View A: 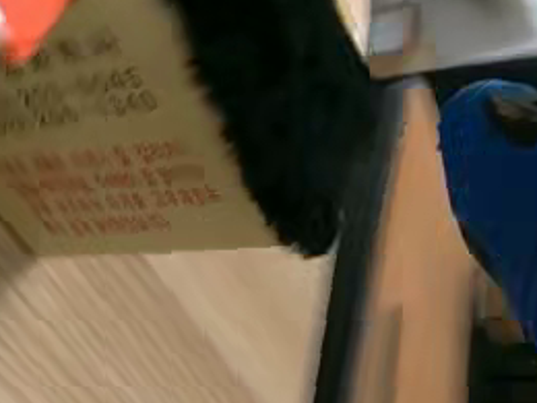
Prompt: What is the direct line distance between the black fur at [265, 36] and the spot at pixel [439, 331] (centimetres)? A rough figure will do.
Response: 56

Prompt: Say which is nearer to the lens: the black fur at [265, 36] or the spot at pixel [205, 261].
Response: black fur at [265, 36]

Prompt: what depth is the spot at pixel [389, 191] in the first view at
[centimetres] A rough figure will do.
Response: 66

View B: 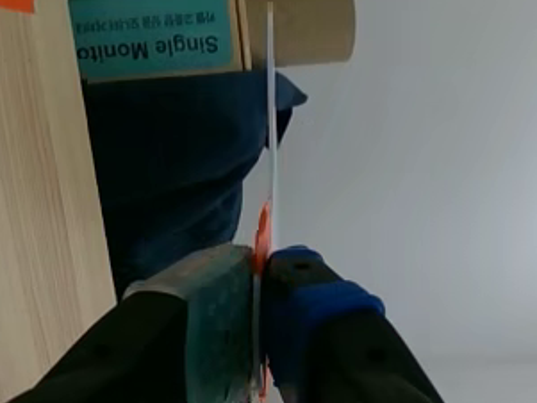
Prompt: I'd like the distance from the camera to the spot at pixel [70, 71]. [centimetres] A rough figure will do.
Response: 49

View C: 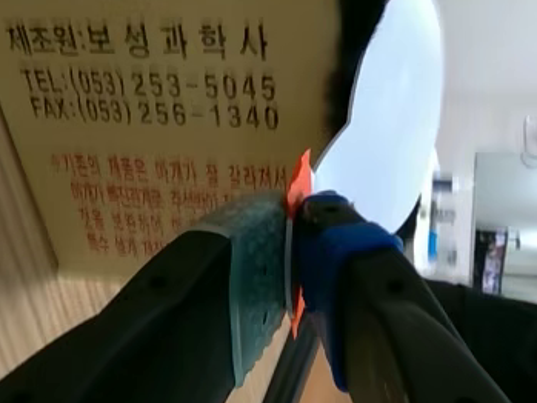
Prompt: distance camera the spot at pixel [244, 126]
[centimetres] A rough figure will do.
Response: 16

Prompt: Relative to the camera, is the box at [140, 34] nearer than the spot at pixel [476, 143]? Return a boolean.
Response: true

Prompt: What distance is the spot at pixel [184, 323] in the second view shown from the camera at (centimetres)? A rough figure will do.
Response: 10

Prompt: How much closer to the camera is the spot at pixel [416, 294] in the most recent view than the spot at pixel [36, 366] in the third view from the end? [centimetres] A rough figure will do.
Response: 20

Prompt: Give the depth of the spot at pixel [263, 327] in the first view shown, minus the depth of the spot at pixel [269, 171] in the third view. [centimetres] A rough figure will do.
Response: 28

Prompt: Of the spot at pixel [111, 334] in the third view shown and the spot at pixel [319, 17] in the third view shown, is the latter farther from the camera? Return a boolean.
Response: true

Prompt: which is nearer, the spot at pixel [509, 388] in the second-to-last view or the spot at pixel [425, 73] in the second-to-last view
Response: spot at pixel [425, 73] in the second-to-last view

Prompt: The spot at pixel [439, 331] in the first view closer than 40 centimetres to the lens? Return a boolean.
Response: false

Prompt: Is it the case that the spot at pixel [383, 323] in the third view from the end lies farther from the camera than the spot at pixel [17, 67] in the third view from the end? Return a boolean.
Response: true

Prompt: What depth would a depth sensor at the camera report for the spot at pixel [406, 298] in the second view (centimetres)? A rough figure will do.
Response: 202

